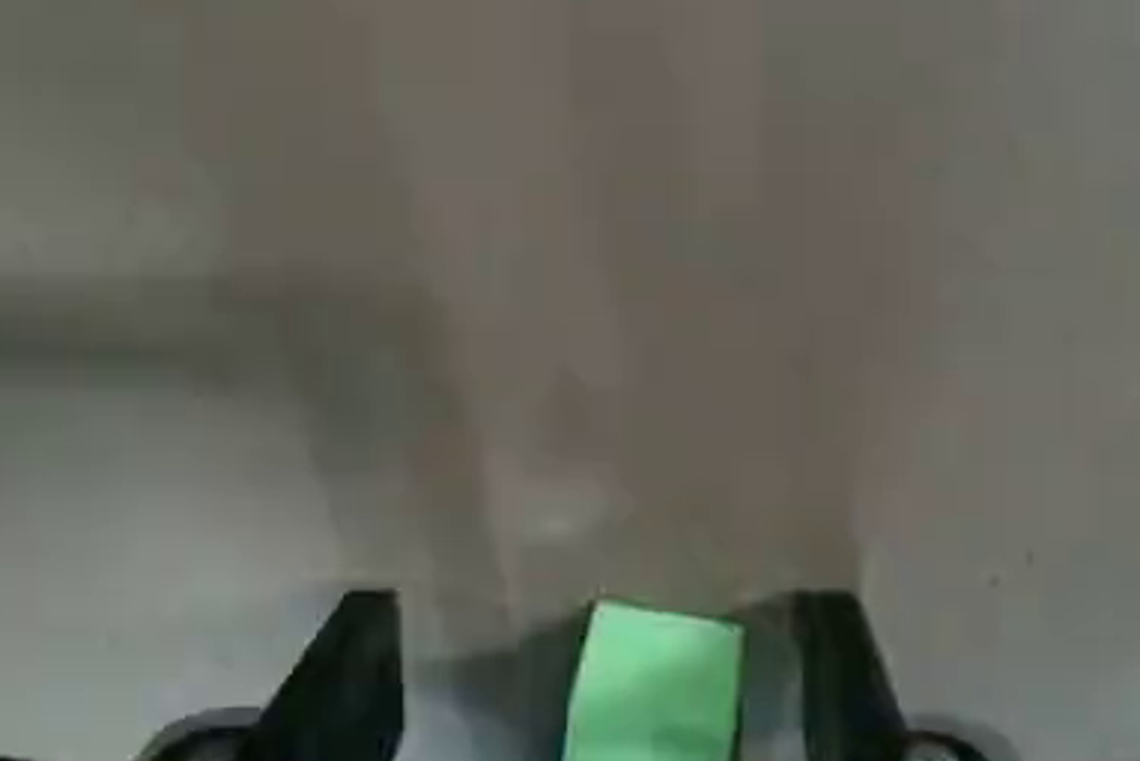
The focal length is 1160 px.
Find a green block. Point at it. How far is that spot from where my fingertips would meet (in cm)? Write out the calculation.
Where the fingertips would meet: at (606, 646), depth ≈ 15.6 cm
Green block: at (658, 672), depth ≈ 14.5 cm
Forward = object depth − fingertip depth = 14.5 − 15.6 = -1.1 cm
Right of the fingertips ≈ 0.7 cm
Down from the fingertips ≈ 0.0 cm
Distance = √(forward² + right² + down²) = √((-1.1)² + 0.7² + 0.0²) = 1.3 cm
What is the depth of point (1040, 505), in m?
0.147
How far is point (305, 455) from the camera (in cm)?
15.3
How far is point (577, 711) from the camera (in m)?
0.143
